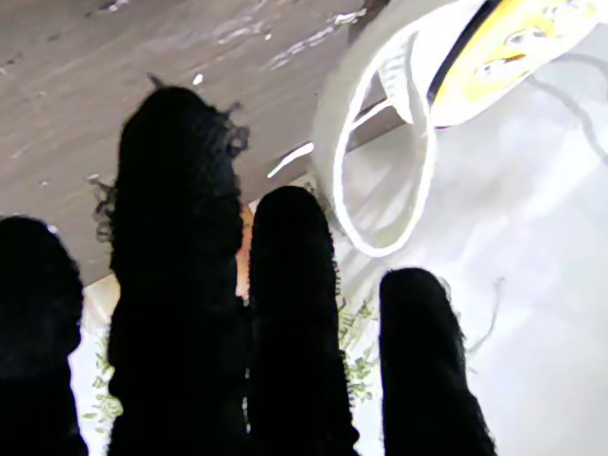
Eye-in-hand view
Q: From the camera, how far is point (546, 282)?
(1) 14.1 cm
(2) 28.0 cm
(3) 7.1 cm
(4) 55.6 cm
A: (4)
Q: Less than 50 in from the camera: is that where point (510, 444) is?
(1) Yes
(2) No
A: (1)
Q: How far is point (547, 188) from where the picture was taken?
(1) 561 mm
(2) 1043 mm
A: (1)
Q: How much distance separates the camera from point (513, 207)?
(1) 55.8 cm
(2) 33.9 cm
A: (1)
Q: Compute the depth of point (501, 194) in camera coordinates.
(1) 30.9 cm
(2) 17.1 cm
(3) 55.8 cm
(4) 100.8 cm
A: (3)
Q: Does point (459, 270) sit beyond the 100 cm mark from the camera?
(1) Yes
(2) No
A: (2)
